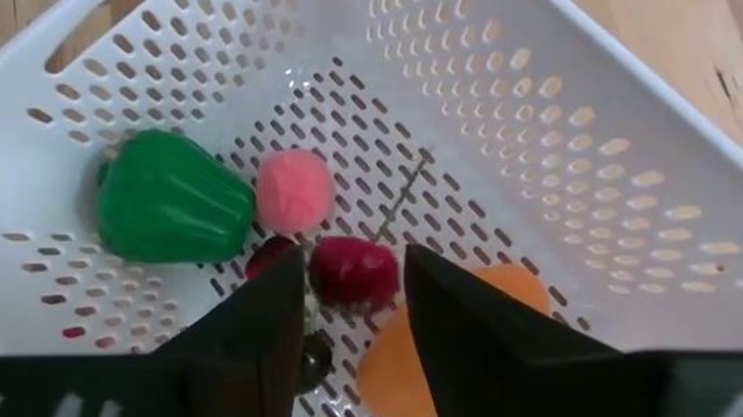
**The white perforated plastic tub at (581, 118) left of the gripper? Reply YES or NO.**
NO.

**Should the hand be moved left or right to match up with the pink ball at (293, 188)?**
Left.

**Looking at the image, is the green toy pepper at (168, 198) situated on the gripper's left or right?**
Left.

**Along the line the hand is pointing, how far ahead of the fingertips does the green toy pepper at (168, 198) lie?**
4.1 centimetres.

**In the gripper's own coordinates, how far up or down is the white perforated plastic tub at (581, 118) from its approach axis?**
Up by 3.2 centimetres.

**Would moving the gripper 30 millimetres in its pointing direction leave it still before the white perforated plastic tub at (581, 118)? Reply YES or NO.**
NO.

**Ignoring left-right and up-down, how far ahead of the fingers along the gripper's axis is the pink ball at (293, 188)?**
5.2 centimetres.

